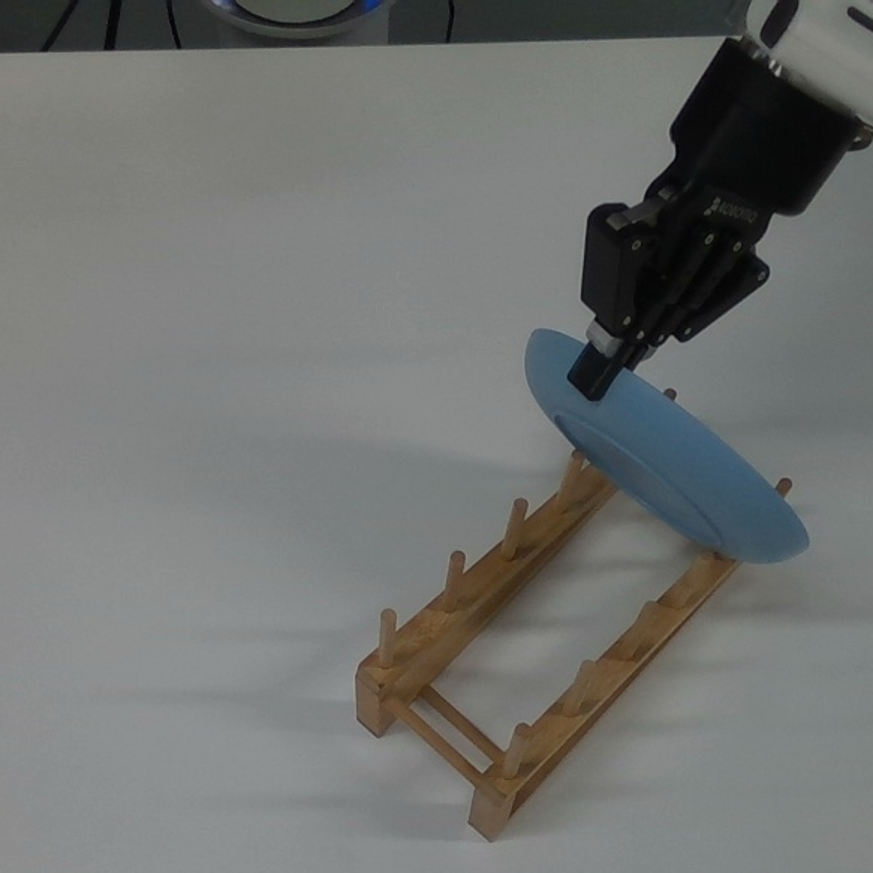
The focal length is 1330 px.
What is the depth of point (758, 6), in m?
0.569
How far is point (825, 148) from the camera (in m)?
0.596
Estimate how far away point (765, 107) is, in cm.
58.3
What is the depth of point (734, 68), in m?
0.590
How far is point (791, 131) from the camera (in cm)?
58.5
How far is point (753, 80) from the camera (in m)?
0.584
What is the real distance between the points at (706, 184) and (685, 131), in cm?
2.6
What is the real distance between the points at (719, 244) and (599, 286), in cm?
6.1
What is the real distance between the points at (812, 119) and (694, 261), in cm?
8.3
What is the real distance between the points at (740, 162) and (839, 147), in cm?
4.7
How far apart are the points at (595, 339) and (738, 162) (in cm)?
11.3
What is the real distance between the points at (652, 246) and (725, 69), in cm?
8.4
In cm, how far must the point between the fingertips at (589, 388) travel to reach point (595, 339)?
3.2
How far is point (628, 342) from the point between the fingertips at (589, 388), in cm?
3.8
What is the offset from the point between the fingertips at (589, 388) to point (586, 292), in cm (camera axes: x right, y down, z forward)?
-0.7, -4.2, -4.2
